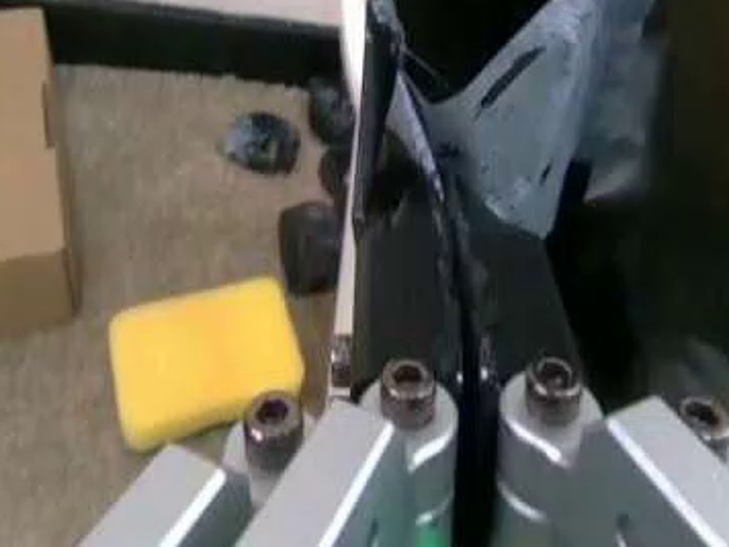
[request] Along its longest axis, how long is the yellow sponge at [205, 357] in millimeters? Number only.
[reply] 114
